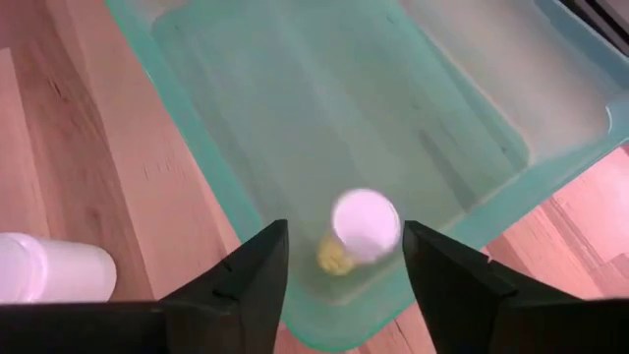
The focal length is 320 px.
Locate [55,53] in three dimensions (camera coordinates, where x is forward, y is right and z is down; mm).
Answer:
(231, -195, -91)

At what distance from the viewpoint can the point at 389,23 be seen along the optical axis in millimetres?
237

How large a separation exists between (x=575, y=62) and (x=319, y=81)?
0.608ft

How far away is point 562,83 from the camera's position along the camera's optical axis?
0.725 feet

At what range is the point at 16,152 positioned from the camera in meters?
0.204

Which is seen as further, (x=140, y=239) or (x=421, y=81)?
(x=421, y=81)

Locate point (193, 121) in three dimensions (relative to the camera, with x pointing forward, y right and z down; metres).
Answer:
(0.210, -0.085, -0.038)

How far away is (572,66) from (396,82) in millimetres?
129

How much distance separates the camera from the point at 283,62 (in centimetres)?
22.6

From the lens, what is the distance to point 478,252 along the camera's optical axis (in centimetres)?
8.0

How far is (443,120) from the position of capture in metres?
0.209

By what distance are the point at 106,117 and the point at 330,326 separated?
197mm

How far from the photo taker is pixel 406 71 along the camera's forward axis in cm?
22.2

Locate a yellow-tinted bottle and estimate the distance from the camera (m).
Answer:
[359,233], 0.113 m

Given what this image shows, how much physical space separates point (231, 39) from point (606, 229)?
0.275 metres

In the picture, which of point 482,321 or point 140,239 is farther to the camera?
point 140,239

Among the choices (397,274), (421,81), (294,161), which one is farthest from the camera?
(421,81)

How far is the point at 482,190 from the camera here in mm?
194
